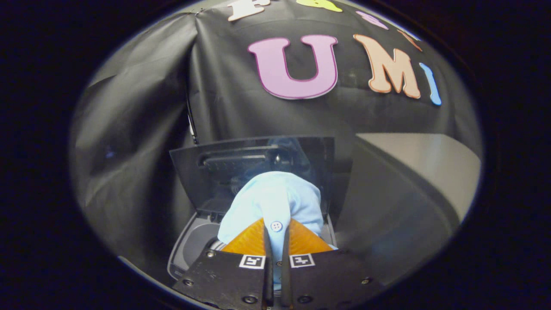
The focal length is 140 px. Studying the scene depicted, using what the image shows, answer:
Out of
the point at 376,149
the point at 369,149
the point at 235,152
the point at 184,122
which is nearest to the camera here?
the point at 376,149

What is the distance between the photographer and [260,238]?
0.10m

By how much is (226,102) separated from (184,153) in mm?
301

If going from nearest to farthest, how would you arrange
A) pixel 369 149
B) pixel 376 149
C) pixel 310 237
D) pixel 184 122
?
1. pixel 310 237
2. pixel 376 149
3. pixel 369 149
4. pixel 184 122

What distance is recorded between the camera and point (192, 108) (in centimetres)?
39.6

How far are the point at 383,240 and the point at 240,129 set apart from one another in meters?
0.54

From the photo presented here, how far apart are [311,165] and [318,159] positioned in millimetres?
18

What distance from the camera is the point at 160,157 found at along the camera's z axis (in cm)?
32.0

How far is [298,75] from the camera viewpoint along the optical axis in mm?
382

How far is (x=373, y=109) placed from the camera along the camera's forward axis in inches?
15.27

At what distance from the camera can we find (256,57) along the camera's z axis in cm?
35.5

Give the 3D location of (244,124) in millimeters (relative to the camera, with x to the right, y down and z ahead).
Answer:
(-126, -151, 490)

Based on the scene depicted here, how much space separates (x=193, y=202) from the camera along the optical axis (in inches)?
11.90

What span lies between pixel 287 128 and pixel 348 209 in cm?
36.1

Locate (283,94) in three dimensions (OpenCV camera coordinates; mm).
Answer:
(13, -259, 429)

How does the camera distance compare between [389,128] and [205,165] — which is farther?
[389,128]

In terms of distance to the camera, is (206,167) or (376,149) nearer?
(376,149)

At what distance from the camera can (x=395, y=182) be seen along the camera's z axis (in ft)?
0.40

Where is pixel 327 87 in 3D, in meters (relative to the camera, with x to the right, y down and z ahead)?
(0.158, -0.277, 0.384)

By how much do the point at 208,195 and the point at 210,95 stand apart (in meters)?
0.37

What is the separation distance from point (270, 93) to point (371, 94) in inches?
14.13

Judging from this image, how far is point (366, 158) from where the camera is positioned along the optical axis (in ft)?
0.64

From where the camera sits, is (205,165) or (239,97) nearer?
(205,165)
